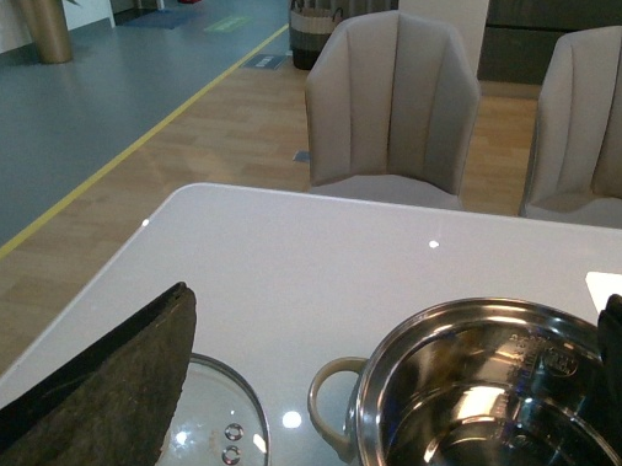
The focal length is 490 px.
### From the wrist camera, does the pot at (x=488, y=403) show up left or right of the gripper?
For the pot at (x=488, y=403), it's right.

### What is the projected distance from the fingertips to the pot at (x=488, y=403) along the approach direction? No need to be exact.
20 centimetres in the pointing direction.

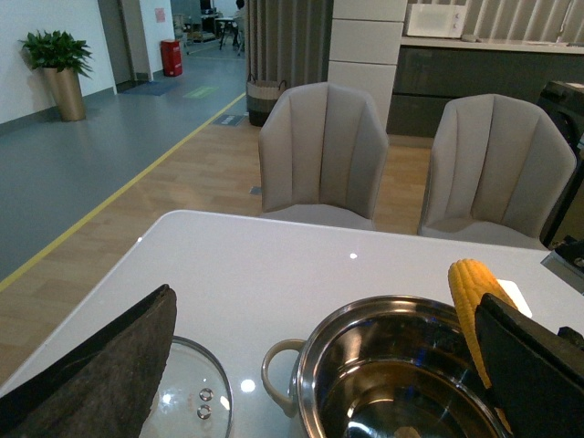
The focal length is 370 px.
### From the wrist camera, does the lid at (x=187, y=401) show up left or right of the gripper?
For the lid at (x=187, y=401), it's left.

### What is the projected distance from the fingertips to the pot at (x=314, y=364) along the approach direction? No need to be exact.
16 centimetres in the pointing direction.

